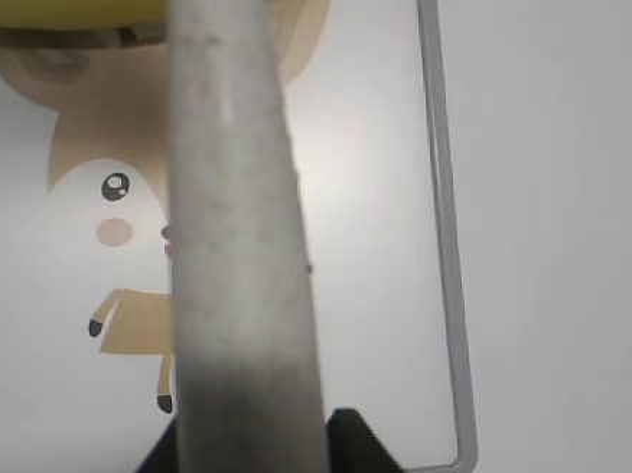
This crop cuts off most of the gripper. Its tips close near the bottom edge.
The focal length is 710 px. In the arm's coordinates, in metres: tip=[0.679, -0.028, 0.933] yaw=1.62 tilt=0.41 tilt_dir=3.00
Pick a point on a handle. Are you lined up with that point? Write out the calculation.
Handle: pixel (238, 260)
Going straight down, the gripper lands at: (269, 467)
Offset right in the image ≈ -0.007 m
Offset up in the image ≈ 0.033 m
Image right, in the arm's axes = (cos(yaw), sin(yaw)) = (cos(1.62), sin(1.62)) = (-0.049, 0.999)
Image up, in the arm's axes = (-sin(yaw), cos(yaw)) = (-0.999, -0.049)
Move = offset right × image right + offset up × image up = -0.007 × (-0.049, 0.999) + 0.033 × (-0.999, -0.049) = (-0.033, -0.009) m
Target = tip + move = (0.679, -0.028) + (-0.033, -0.009) = (0.646, -0.037) m
Length of the move = √((-0.033)² + (-0.009)²) = 0.034 m
Lined up (within 0.02 m)? 0.034 ≥ 0.02, so no
